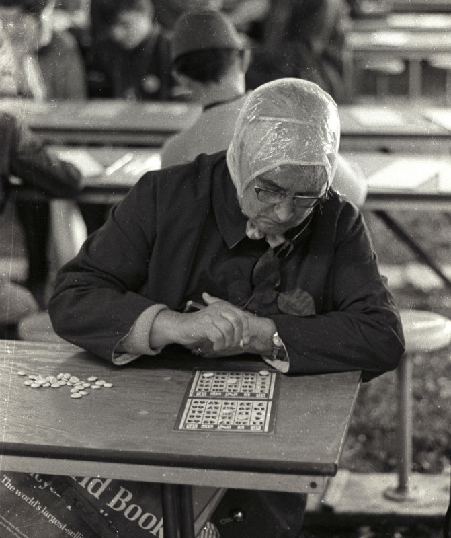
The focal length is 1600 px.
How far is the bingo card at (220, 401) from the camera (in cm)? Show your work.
Edge pixels: (182, 401), (276, 403)
Real size ~ 18.6 cm
Apparent size = sqrt((276 - 182)**2 + (403 - 401)**2) = 94 px
Distance = focal length * real size / apparent size = 1600 * 18.6 / 94 = 316.6 cm
